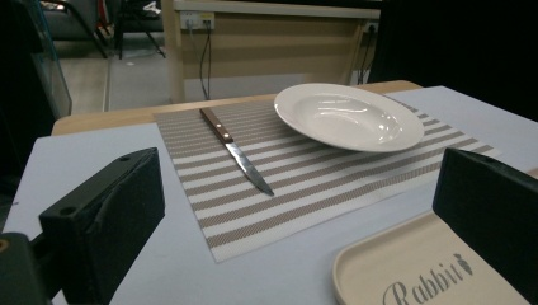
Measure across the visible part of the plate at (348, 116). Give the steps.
Actual size ≈ 20.8 cm
Edges: (274, 107), (423, 128)
Apparent size = sqrt((423 - 274)^2 + (128 - 107)^2) = 150 px
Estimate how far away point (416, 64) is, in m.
1.28
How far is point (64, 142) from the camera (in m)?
0.34
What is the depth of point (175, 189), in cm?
28.3
